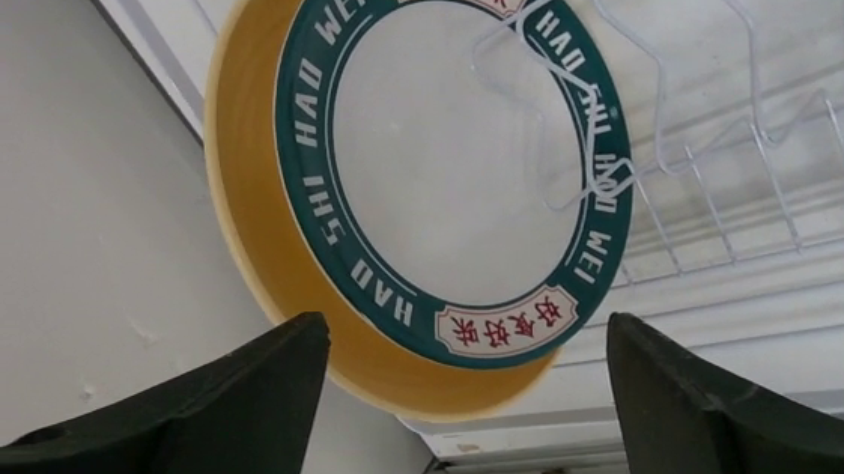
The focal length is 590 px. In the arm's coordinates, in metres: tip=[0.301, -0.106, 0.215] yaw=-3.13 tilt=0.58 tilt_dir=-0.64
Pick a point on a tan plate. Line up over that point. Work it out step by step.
Tan plate: pixel (415, 387)
Going straight down, the gripper lands at: (656, 109)
Offset right in the picture ≈ -0.036 m
Offset up in the picture ≈ -0.059 m
Picture right, in the arm's axes = (cos(yaw), sin(yaw)) = (cos(-3.13), sin(-3.13)) = (-1.000, -0.012)
Picture up, in the arm's axes = (-sin(yaw), cos(yaw)) = (0.012, -1.000)
Move = offset right × picture right + offset up × picture up = -0.036 × (-1.000, -0.012) + (-0.059) × (0.012, -1.000) = (0.035, 0.059) m
Goal = tip + move = (0.301, -0.106) + (0.035, 0.059) = (0.336, -0.047) m
Length of the move = √(0.035² + 0.059²) = 0.069 m
Lined up already (within 0.02 m)? 0.069 ≥ 0.02, so no
